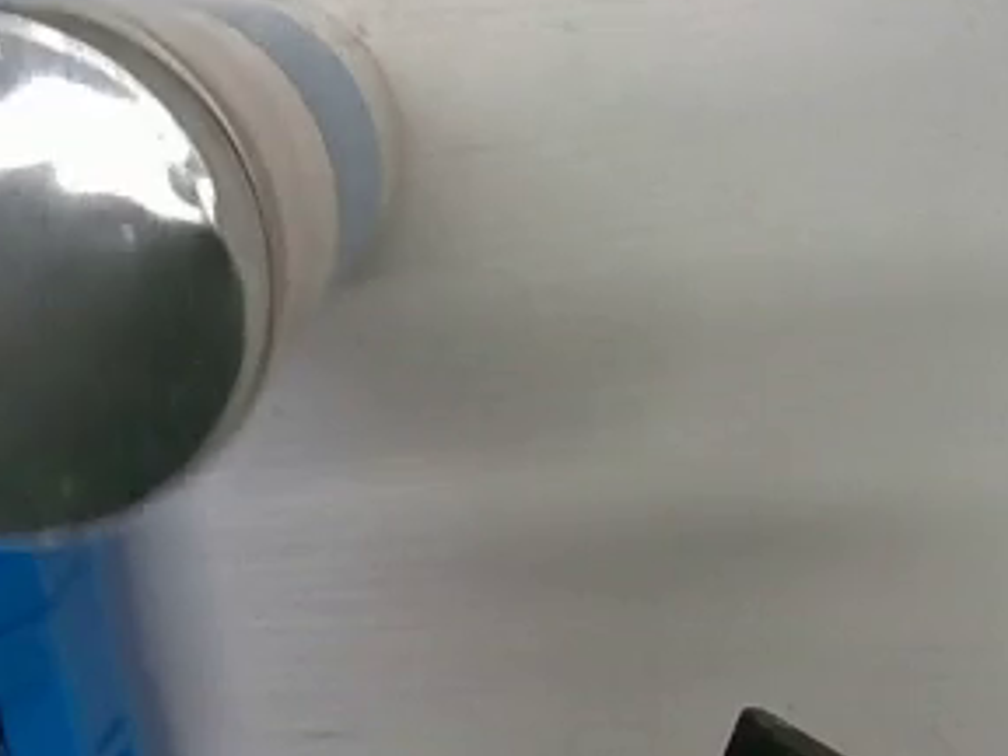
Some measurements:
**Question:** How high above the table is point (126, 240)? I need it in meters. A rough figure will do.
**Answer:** It's 0.15 m up.

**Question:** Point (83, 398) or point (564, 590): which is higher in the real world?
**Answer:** Point (83, 398) is higher.

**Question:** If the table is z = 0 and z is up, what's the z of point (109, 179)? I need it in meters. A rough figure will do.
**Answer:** It's 0.15 m up.

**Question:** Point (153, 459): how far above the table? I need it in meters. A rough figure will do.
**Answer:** It's 0.15 m up.

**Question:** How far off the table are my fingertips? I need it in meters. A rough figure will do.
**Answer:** I'd estimate 0.16 m.

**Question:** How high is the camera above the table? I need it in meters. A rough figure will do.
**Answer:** It's 0.28 m up.

